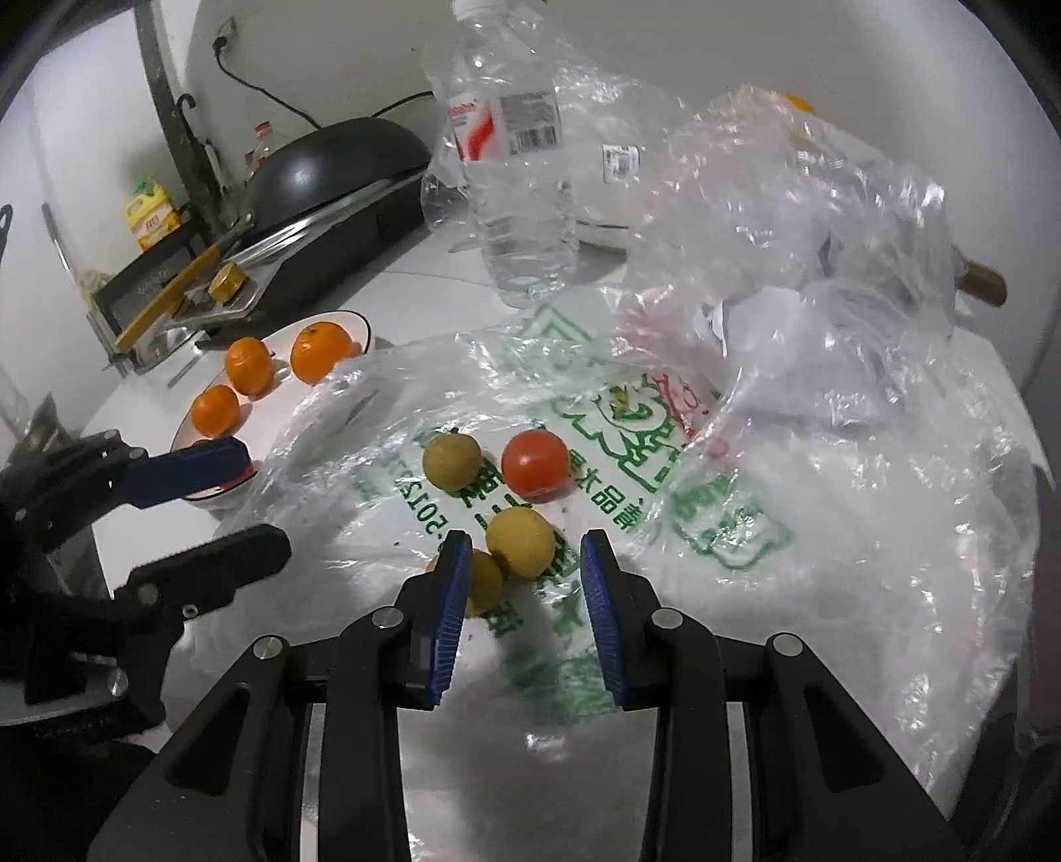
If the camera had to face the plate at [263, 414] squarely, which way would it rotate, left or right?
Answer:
left
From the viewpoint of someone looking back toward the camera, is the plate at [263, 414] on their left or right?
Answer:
right
